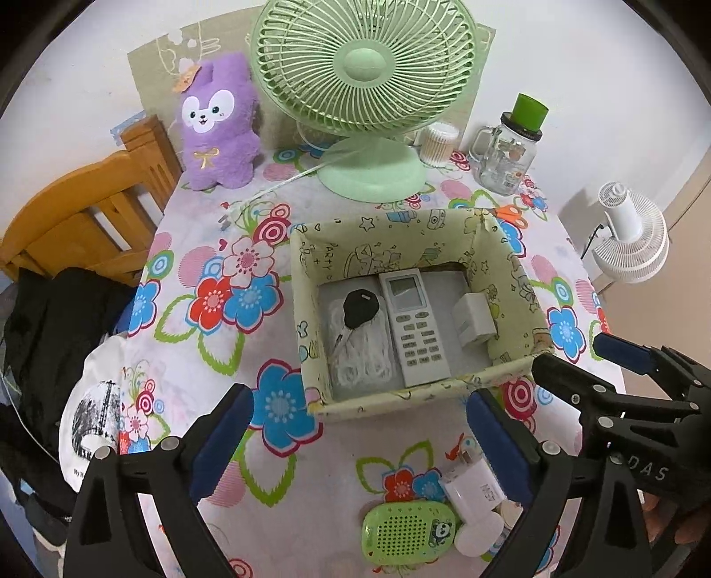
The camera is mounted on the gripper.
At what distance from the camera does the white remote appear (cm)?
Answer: About 25.8 centimetres from the camera.
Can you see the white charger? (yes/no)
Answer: Yes
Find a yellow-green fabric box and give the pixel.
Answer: (417, 392)
